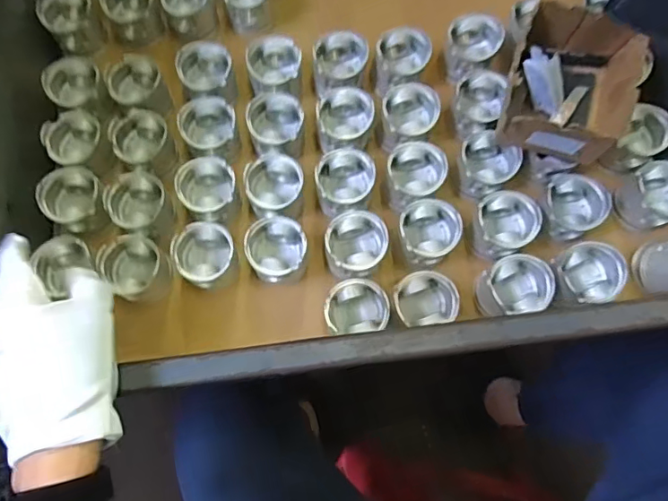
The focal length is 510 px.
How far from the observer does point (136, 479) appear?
906 millimetres

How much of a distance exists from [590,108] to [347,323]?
521 mm

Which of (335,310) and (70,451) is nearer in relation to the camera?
(70,451)

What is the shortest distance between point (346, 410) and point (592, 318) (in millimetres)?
618

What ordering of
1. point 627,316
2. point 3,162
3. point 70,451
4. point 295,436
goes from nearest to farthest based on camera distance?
point 70,451
point 627,316
point 295,436
point 3,162

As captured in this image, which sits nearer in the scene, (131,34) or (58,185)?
(58,185)

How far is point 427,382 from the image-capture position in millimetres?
915

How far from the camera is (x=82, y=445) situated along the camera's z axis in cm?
29.4

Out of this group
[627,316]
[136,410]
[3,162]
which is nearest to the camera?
[627,316]

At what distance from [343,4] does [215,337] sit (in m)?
0.686

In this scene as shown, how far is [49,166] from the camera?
828 millimetres

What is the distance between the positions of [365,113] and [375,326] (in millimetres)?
360

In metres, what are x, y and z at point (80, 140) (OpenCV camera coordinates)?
(-0.437, -0.190, 0.847)

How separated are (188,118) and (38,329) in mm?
600

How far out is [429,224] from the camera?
82.7 centimetres

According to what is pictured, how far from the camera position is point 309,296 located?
32.71 inches

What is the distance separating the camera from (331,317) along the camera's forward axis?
784 mm

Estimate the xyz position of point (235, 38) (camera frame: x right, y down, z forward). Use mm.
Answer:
(-189, -405, 951)

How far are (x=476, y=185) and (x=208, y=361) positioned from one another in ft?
1.965

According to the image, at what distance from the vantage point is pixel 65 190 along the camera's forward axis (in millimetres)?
796

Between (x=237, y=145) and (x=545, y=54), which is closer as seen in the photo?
(x=545, y=54)

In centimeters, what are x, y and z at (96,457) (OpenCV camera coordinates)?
(-14.2, 12.3, 30.1)

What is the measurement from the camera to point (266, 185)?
33.09 inches
